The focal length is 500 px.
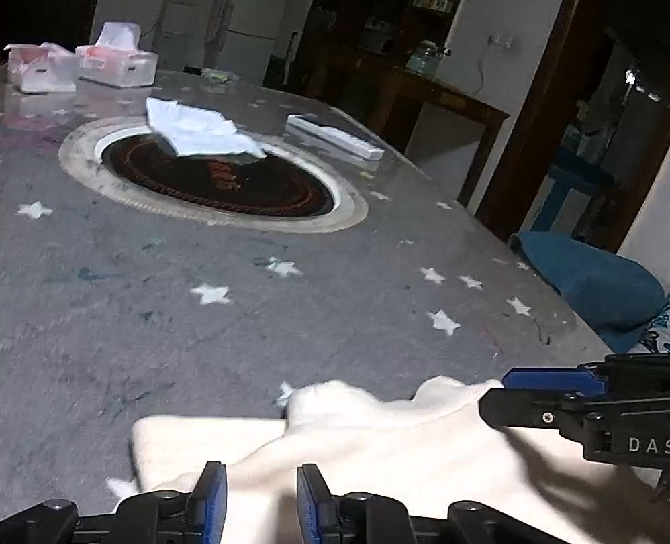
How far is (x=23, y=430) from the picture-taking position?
0.158m

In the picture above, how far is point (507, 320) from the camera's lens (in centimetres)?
40.1

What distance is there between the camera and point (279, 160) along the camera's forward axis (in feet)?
1.890

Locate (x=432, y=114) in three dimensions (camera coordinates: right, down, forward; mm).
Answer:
(625, -1001, 3015)

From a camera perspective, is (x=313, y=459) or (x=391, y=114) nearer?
(x=313, y=459)

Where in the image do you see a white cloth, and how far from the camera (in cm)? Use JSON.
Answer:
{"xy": [199, 127], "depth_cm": 58.6}

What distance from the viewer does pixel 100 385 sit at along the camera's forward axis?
0.194 meters

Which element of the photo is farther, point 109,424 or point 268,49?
point 268,49

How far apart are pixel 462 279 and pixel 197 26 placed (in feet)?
15.170

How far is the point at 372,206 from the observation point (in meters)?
0.529

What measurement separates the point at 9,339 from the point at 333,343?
17.4cm

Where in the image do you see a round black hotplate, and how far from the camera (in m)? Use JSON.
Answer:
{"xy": [212, 177], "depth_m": 0.466}

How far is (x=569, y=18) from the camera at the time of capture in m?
2.093

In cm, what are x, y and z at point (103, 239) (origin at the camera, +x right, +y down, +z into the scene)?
(-14.7, -2.4, 29.8)

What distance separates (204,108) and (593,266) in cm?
110.7

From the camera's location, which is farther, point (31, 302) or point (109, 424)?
point (31, 302)

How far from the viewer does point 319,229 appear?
42.5cm

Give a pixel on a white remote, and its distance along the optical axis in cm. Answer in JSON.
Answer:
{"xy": [333, 137], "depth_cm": 72.8}

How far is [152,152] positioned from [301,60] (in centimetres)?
436.6

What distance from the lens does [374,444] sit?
193 mm

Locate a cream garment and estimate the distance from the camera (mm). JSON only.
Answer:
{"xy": [393, 472], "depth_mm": 185}
